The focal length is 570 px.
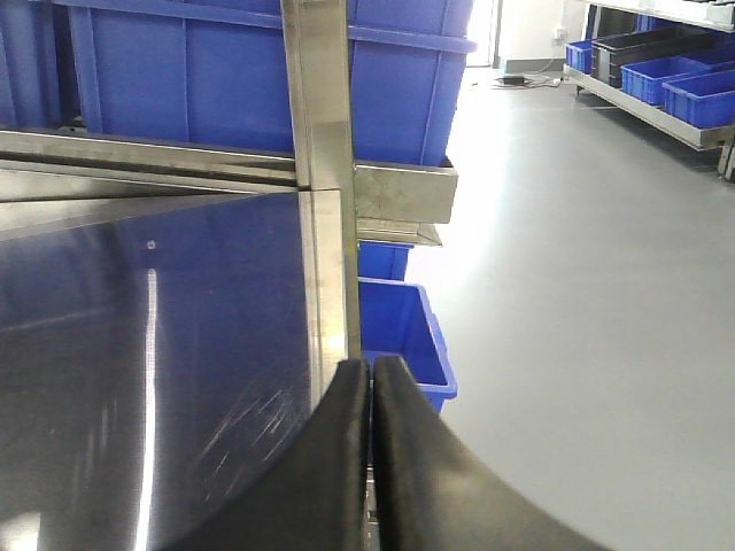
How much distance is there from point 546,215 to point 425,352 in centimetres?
151.4

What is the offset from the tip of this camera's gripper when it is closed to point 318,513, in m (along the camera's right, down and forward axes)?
(-0.006, -0.001, -0.056)

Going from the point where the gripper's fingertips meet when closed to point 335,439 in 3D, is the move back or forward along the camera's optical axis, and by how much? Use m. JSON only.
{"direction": "back", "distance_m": 0.037}

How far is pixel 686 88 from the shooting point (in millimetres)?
3023

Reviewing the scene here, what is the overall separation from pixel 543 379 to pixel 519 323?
26.2cm

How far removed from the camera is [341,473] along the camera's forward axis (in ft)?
0.245

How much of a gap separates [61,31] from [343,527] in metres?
0.770

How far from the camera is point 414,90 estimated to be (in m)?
0.685

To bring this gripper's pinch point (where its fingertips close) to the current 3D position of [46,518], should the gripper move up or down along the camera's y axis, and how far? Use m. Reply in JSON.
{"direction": "down", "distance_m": 0.091}

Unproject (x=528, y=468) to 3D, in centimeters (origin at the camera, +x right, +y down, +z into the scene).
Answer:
(34.6, 45.5, 123.0)

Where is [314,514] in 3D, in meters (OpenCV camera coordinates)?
(-0.006, 0.029, 0.064)

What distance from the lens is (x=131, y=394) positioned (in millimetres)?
340

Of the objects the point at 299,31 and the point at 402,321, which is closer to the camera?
the point at 299,31

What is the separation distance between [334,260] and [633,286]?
1684 mm

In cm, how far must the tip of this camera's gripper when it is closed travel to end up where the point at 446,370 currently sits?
90.7

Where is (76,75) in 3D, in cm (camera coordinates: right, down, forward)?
(-37.2, -23.4, 73.1)

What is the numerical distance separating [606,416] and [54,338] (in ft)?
4.260

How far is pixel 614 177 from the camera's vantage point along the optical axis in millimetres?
2812

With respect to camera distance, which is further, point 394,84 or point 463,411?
point 463,411

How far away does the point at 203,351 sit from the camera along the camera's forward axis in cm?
37.6

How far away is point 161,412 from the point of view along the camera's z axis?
326 millimetres

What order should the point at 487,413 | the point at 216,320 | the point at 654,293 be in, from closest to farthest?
the point at 216,320 < the point at 487,413 < the point at 654,293

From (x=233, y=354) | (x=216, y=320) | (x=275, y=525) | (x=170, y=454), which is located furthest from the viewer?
(x=216, y=320)

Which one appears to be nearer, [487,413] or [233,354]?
[233,354]

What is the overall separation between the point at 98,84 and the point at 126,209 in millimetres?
183

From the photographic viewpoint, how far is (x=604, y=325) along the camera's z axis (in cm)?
170.4

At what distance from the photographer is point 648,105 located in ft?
10.530
